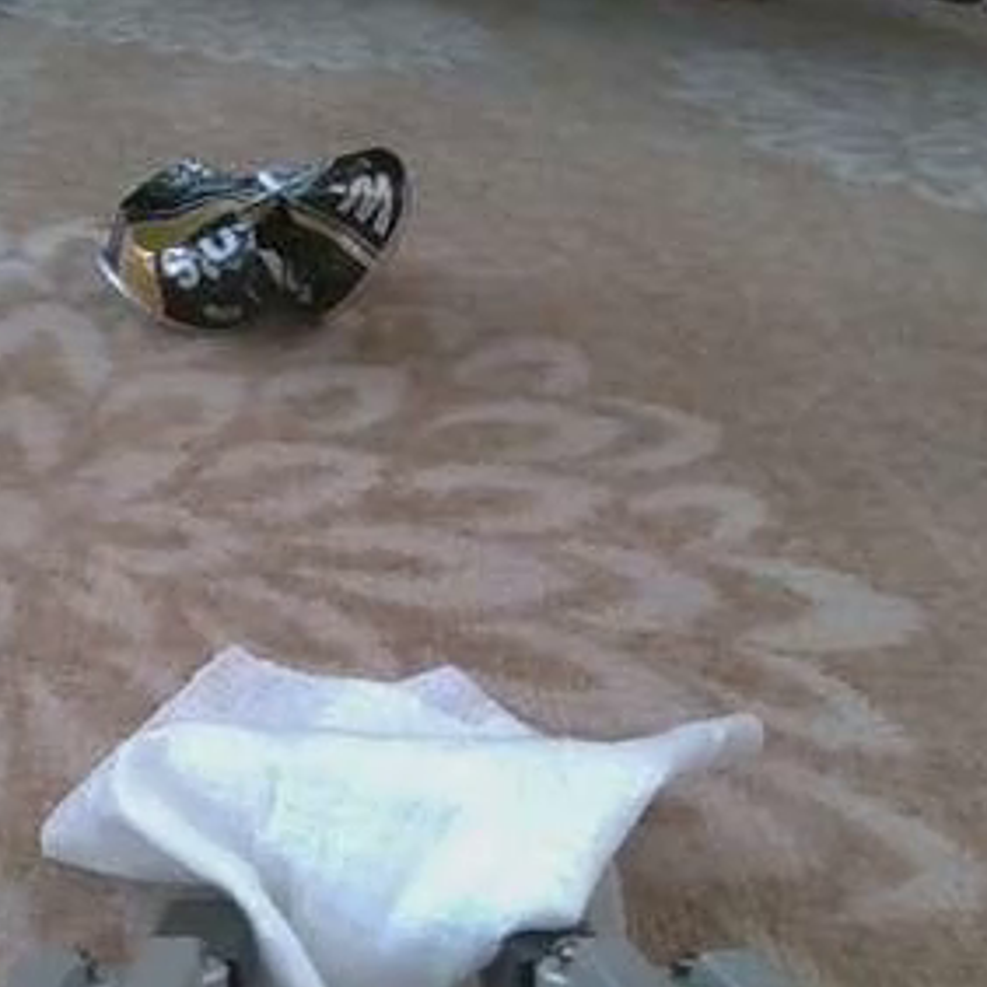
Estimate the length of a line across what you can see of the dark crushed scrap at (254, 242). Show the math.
Actual span: about 9.3 cm
Edges: (101, 254), (398, 231)
Apparent span = sqrt((398 - 101)^2 + (254 - 231)^2) = 298 px
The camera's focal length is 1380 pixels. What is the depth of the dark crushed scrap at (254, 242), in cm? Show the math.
Depth = focal length * actual span / apparent span = 1380 * 9.3 / 298 = 43.1 cm
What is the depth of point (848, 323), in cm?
51.8
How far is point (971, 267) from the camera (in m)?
0.600
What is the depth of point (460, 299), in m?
0.489
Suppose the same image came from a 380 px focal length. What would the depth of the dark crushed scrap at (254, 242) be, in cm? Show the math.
Depth = focal length * actual span / apparent span = 380 * 9.3 / 298 = 11.9 cm
